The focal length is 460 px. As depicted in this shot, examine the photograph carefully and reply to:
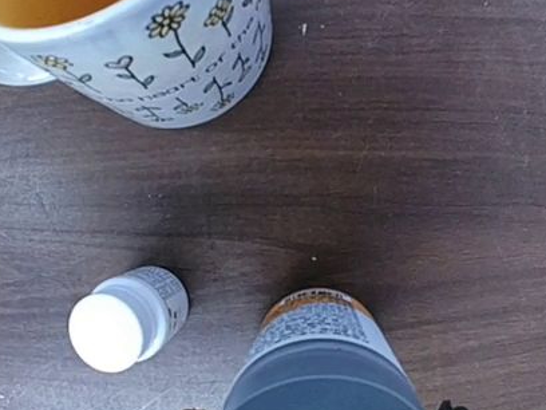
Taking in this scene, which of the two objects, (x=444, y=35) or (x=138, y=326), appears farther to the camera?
(x=444, y=35)

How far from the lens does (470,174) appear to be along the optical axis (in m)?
0.198

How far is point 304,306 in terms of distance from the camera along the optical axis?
0.518 ft

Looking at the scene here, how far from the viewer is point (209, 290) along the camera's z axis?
0.203 m

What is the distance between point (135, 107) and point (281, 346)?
0.097m

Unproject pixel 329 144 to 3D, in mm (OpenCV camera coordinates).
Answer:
(25, -27, 201)

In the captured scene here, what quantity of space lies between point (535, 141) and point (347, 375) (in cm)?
17.3

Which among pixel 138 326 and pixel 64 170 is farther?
pixel 64 170

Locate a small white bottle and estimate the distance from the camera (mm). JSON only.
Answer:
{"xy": [126, 320], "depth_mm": 144}

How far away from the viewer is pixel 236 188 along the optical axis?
20.3 cm

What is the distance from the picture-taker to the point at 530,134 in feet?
0.644

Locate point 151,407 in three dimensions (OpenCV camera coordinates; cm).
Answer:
(-6.1, 9.9, 20.4)

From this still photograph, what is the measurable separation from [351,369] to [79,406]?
7.04 inches

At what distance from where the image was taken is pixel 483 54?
0.650 ft

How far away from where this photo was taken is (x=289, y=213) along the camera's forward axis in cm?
20.2

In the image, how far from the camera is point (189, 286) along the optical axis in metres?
0.203

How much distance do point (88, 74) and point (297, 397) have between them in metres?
0.094

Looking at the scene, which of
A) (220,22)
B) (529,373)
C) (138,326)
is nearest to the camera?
(220,22)
